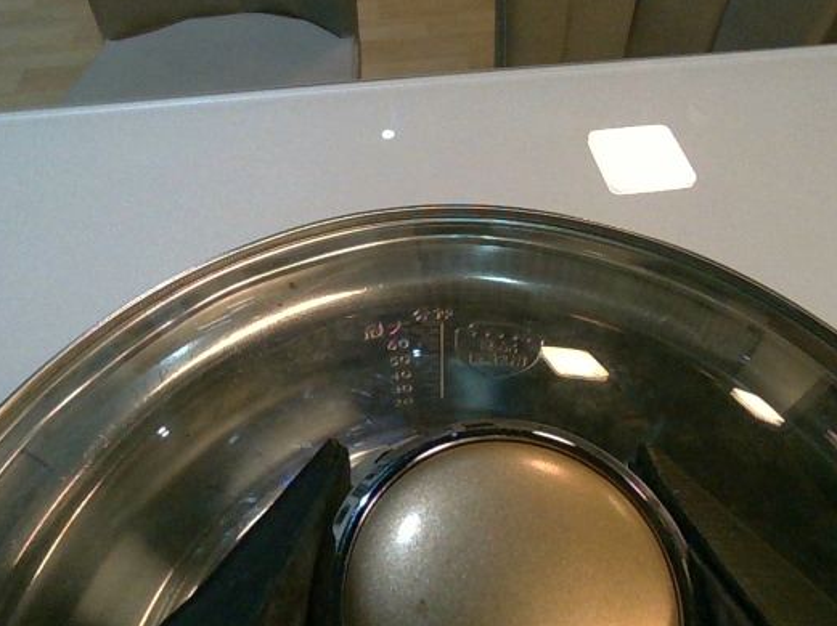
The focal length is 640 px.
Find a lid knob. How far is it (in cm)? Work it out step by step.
Location: (510, 580)
Edge pixels: (344, 573), (675, 573)
Size in pixels = 675 - 344 = 331 px
Real size: about 3.9 cm
Depth = focal length * real size / size in pixels = 640 * 3.9 / 331 = 7.5 cm
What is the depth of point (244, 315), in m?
0.179
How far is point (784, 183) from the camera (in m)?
0.422
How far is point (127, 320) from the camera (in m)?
0.167
